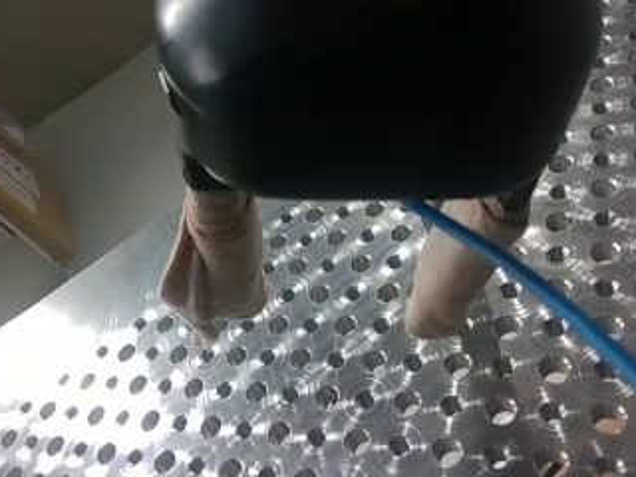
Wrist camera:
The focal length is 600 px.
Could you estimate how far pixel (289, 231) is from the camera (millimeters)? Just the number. 264
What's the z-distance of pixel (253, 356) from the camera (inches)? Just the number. 8.9
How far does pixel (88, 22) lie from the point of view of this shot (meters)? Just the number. 2.126
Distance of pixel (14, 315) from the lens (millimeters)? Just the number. 1451
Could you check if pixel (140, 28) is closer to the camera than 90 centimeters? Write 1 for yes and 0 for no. 0
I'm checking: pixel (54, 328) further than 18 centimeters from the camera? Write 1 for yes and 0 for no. 1
